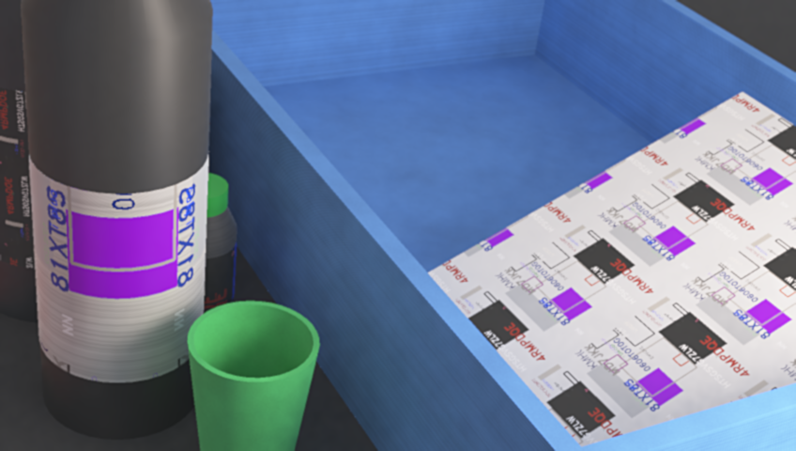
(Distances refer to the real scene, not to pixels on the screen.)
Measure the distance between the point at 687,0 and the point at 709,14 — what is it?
0.040m

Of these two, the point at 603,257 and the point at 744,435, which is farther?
the point at 603,257

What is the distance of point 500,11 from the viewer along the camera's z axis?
43.66 inches

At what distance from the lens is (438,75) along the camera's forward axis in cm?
109.0

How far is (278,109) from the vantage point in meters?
0.741

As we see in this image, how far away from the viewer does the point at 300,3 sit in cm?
100.6

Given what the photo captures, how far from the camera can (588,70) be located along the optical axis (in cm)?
108.5

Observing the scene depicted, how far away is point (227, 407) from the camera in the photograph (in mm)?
584

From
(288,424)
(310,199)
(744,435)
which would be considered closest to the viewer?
(744,435)

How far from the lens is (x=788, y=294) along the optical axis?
2.237 ft

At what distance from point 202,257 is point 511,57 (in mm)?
577

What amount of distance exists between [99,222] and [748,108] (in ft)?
1.451

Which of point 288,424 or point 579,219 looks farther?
point 579,219

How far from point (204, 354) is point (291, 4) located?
0.460m

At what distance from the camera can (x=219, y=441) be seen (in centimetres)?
60.1

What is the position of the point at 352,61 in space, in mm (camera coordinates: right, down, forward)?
(-40, -144, 1061)

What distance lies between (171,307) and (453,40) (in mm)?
550

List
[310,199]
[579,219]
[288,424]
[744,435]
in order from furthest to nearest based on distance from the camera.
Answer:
1. [579,219]
2. [310,199]
3. [288,424]
4. [744,435]

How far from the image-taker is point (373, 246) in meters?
0.631

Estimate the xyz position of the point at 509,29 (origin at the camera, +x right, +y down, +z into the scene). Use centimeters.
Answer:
(10.4, -18.3, 112.5)

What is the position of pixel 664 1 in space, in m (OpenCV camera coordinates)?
(0.216, -0.182, 0.980)

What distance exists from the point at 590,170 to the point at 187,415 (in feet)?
1.406

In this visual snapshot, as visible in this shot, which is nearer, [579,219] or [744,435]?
[744,435]
